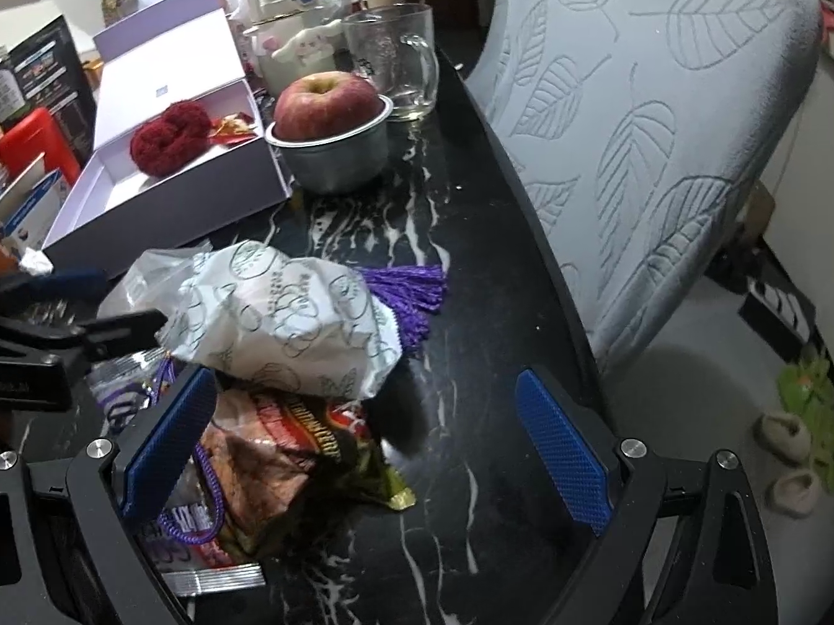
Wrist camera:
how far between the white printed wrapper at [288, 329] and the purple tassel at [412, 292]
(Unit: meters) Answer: roughly 0.094 m
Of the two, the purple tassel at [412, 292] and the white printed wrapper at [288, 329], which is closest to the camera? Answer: the white printed wrapper
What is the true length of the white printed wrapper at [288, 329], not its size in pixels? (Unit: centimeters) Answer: roughly 8.8 cm
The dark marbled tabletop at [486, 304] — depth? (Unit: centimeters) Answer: roughly 19.3 cm
